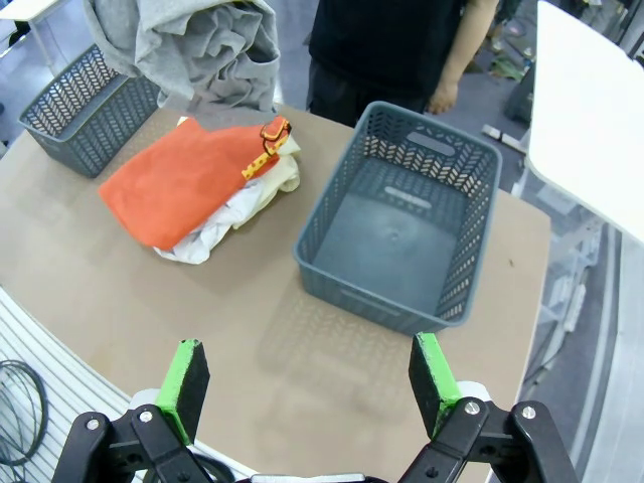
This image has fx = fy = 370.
breadth of the grey basket seen at (389, 247): 22.3 cm
farther from lens, the orange-red garment seen at (179, 180) or the grey basket seen at (389, 247): the grey basket
depth order the grey garment seen at (208, 52) vs the white garment seen at (193, 249) - farther: the white garment
